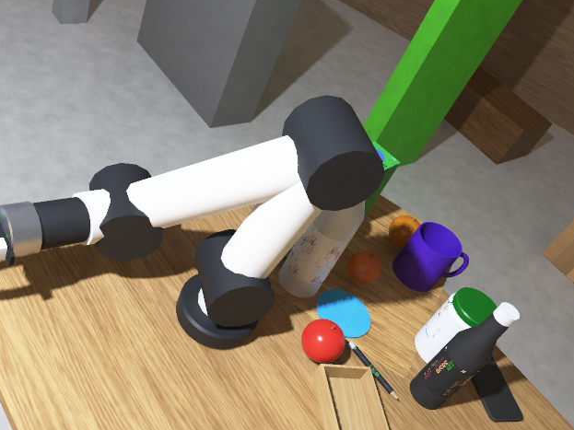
Prompt: How far from the camera would you say the pen at column 373, row 369 is? [cm]
Response: 99.5 cm.

Prompt: what is distance of point column 462, row 203 to the camera
[cm]
Response: 282.7 cm.

Prompt: What distance separates the bottle at column 320, row 249 from the camera? [cm]
Response: 98.2 cm.

Prompt: Which object lies further away from the lens, the mug at column 427, row 262 or point column 39, row 316?
Response: The mug at column 427, row 262.

Prompt: How far does the camera sit from the phone at column 496, row 394? [cm]
Response: 106.1 cm.

Prompt: Give the 3D distance separating the phone at column 496, row 394 and the bottle at column 320, row 249. [cm]
Response: 40.6 cm.

Prompt: What's the depth to point column 346, row 218? [cm]
Response: 94.1 cm.

